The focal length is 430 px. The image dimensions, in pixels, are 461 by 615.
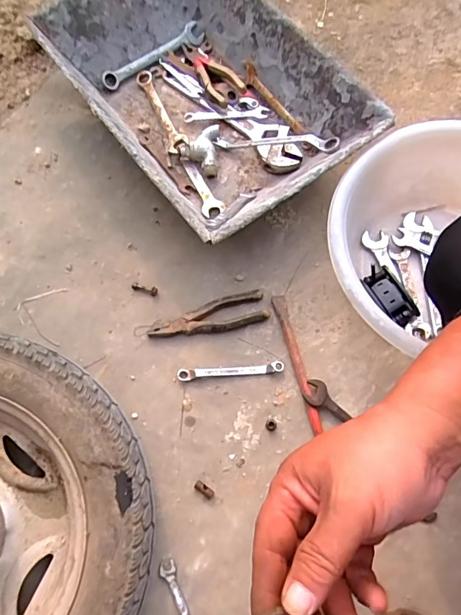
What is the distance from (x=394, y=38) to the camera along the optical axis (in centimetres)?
77.8

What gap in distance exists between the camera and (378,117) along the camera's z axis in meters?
0.582

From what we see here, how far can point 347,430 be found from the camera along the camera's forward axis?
0.787 feet

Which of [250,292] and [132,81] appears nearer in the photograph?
[250,292]

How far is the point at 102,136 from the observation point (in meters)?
0.709

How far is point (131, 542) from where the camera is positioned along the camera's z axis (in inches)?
17.35

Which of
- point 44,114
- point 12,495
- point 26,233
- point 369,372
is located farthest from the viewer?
point 44,114

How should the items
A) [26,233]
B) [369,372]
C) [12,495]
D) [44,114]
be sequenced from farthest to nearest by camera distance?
[44,114], [26,233], [369,372], [12,495]

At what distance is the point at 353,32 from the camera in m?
0.792

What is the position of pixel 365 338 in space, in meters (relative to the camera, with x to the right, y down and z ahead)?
(0.190, 0.044, 0.595)

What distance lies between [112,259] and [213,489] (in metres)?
0.353

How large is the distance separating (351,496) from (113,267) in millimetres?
504

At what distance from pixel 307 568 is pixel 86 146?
0.689 metres

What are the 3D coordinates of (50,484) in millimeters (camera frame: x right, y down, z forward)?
(-205, 203, 488)

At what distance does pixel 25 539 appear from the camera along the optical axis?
0.477m

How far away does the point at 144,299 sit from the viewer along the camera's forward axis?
2.027 ft

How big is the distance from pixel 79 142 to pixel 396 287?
54.5 cm

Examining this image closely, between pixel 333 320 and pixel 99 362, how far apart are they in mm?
329

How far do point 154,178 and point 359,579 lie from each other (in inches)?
19.05

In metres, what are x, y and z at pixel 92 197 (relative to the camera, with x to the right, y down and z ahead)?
(-0.210, -0.167, 0.671)

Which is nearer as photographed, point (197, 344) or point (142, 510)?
point (142, 510)

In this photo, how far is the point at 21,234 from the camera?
2.133ft

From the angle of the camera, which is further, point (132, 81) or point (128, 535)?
point (132, 81)
